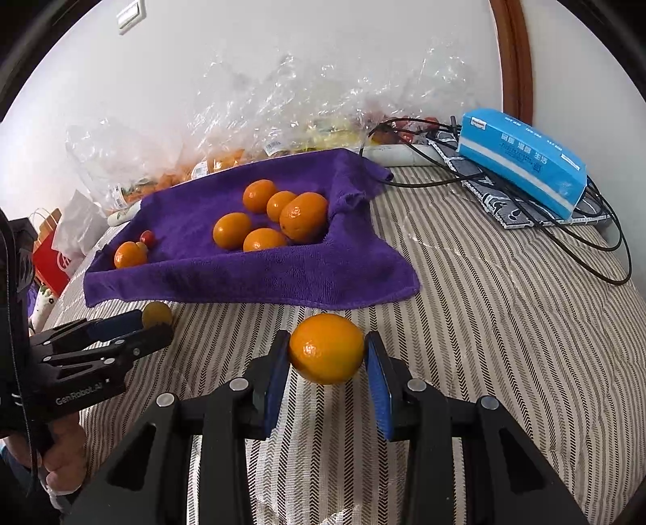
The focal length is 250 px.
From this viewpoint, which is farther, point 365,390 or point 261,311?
point 261,311

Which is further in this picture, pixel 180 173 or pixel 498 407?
pixel 180 173

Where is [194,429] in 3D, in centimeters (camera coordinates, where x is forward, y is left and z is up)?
(5.9, 4.2, -4.9)

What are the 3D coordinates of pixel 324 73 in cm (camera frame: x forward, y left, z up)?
(31.9, 0.6, 33.9)

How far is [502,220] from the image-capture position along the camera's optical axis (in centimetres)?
18.5

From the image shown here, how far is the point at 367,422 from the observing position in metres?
0.109

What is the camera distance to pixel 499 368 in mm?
111

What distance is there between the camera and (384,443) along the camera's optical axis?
99 mm

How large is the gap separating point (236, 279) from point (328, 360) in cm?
10.3

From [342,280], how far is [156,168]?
0.538 meters

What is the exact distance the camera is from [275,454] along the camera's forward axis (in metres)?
0.102

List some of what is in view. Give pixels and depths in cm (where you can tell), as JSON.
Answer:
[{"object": "red paper bag", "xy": [50, 258]}, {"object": "blue tissue box", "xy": [523, 159], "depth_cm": 17.6}]

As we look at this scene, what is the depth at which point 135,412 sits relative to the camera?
0.396ft

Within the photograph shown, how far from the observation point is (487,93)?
0.342 meters

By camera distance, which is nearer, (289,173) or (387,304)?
(387,304)

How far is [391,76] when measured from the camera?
30.4 centimetres

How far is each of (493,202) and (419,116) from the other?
0.234m

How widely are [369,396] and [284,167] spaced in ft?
0.959
